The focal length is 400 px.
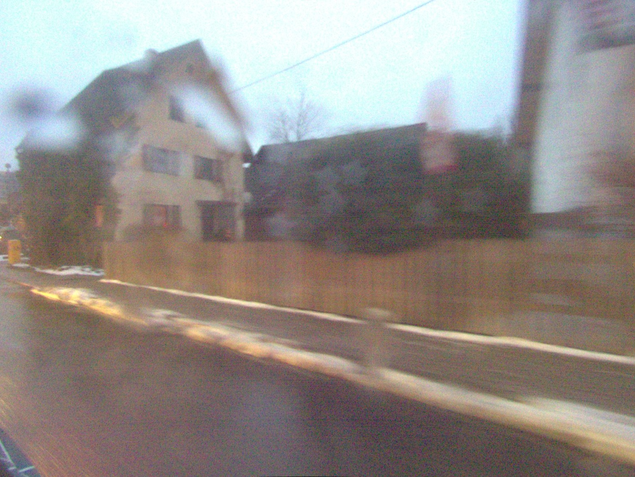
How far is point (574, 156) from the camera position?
9.19 meters

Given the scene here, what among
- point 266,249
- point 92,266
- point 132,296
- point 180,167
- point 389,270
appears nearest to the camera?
point 389,270

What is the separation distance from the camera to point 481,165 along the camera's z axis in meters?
5.62

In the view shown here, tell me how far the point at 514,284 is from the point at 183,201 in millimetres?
17464

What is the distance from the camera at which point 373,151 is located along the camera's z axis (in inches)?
236

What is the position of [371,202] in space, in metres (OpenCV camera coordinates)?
(0.79, -0.52, 5.86)

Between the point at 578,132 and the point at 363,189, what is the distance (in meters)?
5.96

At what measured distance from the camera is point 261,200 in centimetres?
2667

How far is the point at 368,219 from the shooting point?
5998mm

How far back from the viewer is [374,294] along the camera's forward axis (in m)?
6.16

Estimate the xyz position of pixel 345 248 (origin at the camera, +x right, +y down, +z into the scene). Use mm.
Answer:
(443, 148, 6228)

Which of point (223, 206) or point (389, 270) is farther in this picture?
point (223, 206)

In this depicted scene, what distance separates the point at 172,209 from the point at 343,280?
48.1ft

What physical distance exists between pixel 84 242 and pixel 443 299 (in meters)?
17.1

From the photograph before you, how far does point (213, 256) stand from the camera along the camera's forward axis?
29.1ft

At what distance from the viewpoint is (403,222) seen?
564 centimetres

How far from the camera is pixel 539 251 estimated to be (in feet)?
15.3

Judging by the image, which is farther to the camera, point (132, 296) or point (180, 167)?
point (180, 167)

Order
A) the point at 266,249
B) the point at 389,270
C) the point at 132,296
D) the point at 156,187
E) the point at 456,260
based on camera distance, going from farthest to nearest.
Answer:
the point at 156,187 > the point at 132,296 > the point at 266,249 > the point at 389,270 > the point at 456,260

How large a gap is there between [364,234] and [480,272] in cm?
171

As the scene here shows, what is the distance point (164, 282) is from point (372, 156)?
22.6 ft

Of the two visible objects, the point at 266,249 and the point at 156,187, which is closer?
the point at 266,249

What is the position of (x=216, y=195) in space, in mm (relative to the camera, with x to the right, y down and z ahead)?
(-5538, -2315, 21690)
